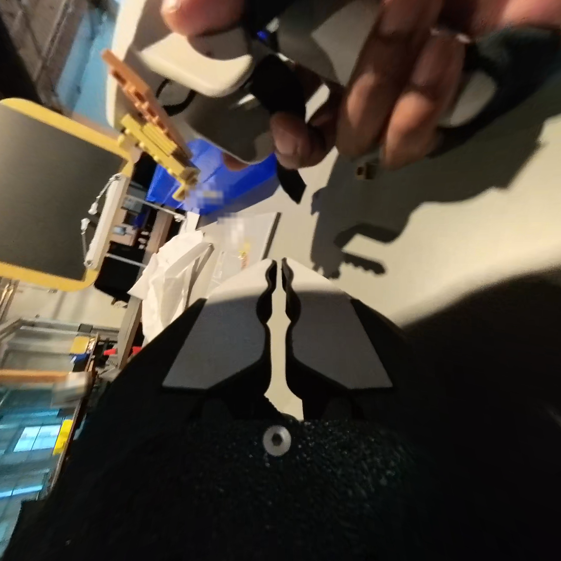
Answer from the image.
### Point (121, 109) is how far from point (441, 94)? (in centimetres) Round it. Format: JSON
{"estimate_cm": 13}

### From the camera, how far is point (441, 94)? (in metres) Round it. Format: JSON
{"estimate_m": 0.08}

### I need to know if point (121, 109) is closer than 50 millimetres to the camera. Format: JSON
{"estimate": false}

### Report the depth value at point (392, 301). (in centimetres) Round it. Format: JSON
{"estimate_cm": 12}

